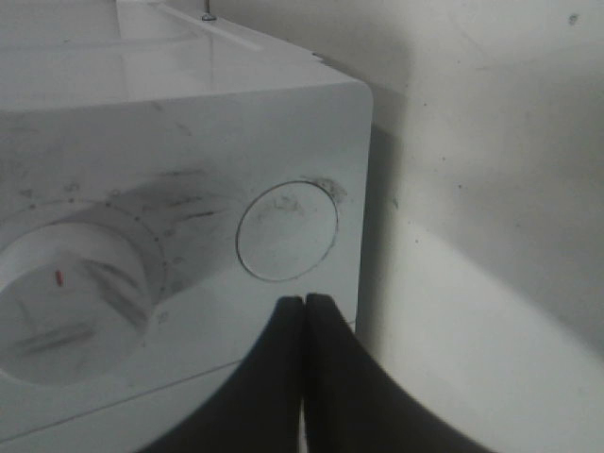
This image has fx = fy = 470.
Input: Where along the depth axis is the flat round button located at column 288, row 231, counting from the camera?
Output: 149 mm
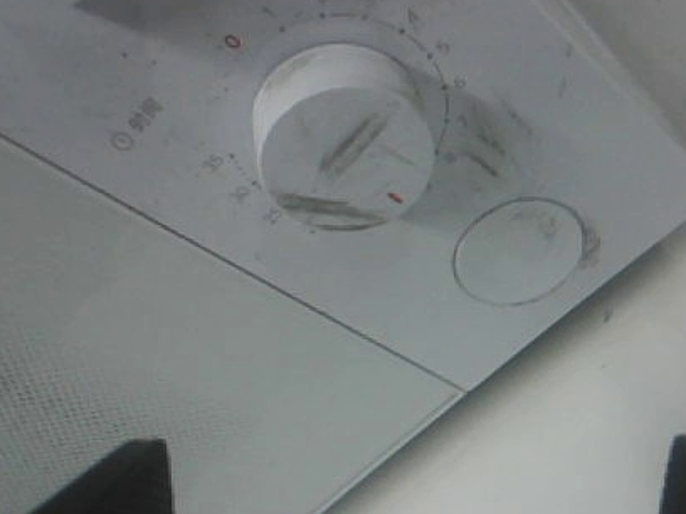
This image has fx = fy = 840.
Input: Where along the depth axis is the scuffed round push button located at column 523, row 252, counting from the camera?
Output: 214 mm
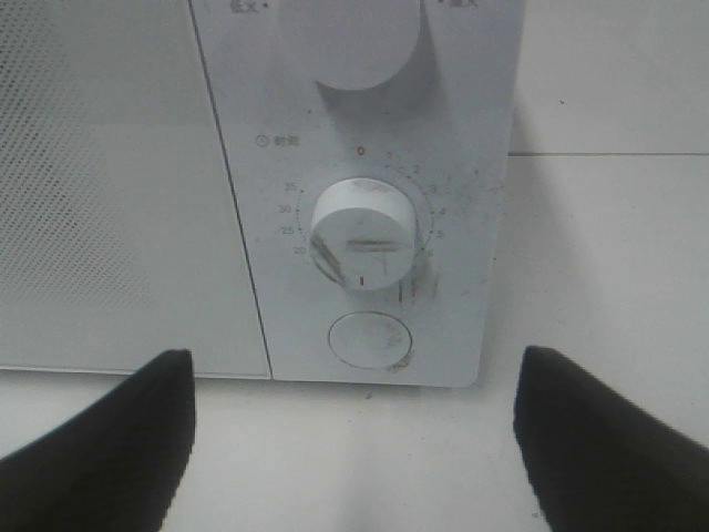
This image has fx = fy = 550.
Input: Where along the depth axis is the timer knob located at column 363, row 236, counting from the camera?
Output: 181 mm
